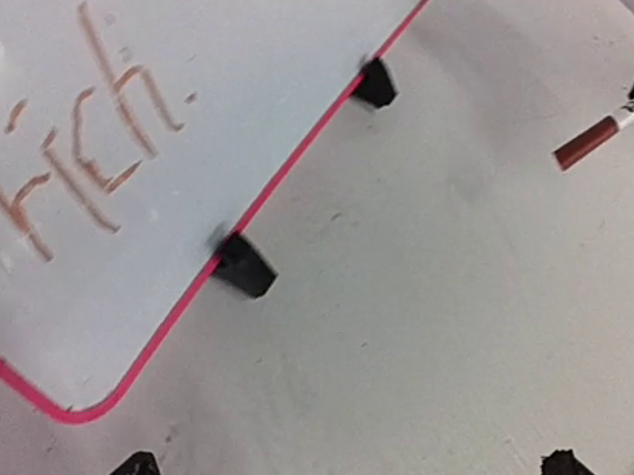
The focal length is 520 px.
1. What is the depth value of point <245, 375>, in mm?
approx. 239 mm
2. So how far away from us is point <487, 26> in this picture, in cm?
approx. 42.9 cm
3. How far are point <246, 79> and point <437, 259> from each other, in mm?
approx. 149 mm
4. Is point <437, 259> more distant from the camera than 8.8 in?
yep
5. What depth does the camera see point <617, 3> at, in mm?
approx. 564 mm
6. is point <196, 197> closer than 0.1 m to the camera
nope
